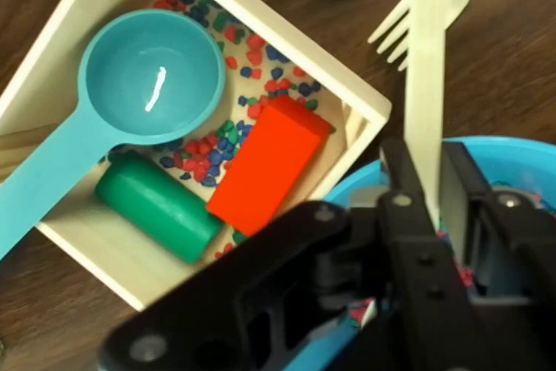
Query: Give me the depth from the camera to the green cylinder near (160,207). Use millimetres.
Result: Its depth is about 259 mm.
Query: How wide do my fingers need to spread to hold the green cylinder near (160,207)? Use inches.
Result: Close to 1.1 in.
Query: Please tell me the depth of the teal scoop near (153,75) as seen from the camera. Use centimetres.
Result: The camera is 25.1 cm from the teal scoop near (153,75).
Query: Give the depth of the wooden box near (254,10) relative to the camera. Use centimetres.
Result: Looks like 22.1 cm.
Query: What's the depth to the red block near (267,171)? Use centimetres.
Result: Maybe 24.1 cm.
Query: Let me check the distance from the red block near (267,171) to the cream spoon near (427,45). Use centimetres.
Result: It comes to 10.5 cm.
